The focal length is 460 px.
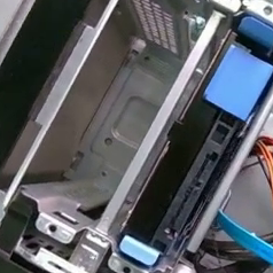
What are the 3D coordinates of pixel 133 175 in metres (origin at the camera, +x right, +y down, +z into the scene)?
(-0.001, 0.017, 0.196)

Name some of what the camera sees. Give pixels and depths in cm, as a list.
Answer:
- disk (210,152): 19.3 cm

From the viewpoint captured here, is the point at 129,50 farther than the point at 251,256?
Yes

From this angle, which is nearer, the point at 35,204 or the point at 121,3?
the point at 35,204

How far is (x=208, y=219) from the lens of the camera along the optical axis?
0.647 feet

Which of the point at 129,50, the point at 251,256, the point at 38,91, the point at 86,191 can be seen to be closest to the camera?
the point at 38,91

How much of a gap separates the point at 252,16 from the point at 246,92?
32 millimetres

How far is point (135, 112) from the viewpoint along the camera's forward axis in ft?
1.147

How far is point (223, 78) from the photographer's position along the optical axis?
0.190m

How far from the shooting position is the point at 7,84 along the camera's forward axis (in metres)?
0.185

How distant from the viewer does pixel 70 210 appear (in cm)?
22.6

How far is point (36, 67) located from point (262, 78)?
0.092 meters

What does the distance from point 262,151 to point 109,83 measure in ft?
0.398

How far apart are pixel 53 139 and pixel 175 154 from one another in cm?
10.4

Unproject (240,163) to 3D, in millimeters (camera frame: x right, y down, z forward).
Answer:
(46, 12, 197)

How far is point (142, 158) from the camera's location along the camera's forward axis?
19.6cm

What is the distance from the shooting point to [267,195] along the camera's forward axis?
1.089 ft

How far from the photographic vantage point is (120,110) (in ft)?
1.151
